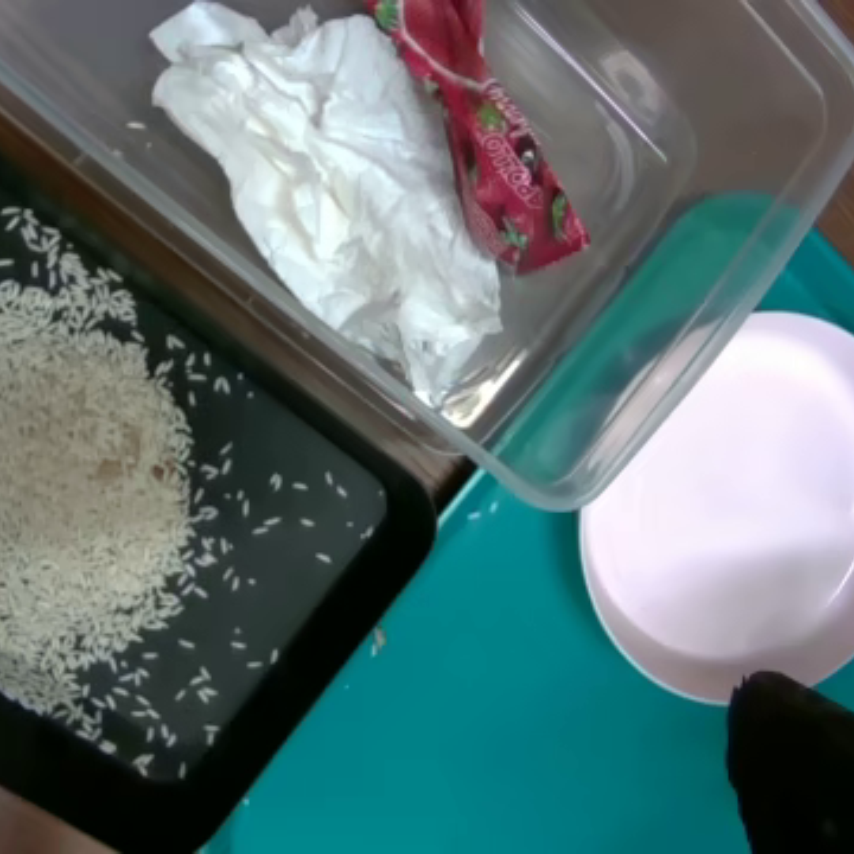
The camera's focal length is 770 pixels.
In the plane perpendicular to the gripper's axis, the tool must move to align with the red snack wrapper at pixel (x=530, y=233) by 0.061 m to the right and 0.011 m up.
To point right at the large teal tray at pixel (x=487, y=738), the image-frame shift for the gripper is down.
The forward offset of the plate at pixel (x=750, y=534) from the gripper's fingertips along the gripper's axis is 0.247 m.
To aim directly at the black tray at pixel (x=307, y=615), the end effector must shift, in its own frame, down.
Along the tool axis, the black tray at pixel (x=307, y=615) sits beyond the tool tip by 0.200 m.
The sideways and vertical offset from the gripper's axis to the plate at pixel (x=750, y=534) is 0.190 m to the right and 0.141 m down.
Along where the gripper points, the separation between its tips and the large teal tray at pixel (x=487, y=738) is 0.193 m.
